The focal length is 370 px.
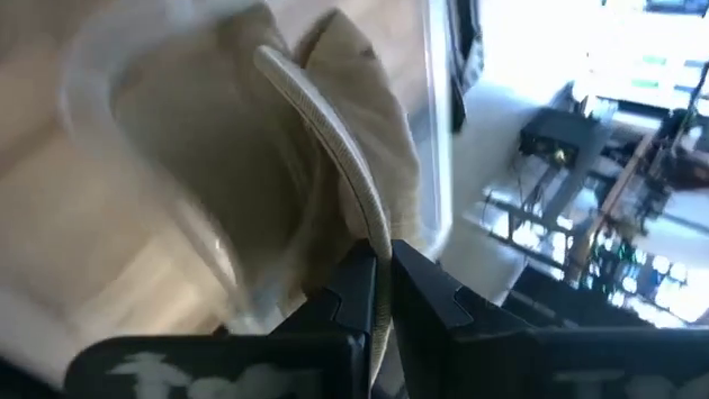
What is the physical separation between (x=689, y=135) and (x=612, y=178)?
74.6 centimetres

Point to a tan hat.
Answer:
(337, 165)

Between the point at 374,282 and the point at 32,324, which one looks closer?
the point at 374,282

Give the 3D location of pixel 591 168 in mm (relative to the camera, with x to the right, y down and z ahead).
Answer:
(2020, -269, 3105)

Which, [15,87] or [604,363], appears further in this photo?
[15,87]

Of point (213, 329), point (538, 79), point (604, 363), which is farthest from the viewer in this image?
point (538, 79)

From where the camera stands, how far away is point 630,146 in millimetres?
3108

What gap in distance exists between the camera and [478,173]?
9.598ft

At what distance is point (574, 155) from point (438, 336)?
3542 millimetres

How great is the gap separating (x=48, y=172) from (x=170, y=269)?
116 mm

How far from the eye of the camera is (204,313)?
348 millimetres

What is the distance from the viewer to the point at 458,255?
3.291 metres

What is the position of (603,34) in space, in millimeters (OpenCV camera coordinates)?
(2293, -1522, 3338)

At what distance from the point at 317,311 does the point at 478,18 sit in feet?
1.687

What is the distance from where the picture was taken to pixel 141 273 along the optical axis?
11.38 inches

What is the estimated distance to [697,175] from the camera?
312.5 centimetres

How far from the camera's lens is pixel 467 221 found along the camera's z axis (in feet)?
10.296

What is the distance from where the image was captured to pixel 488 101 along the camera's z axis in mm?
2585
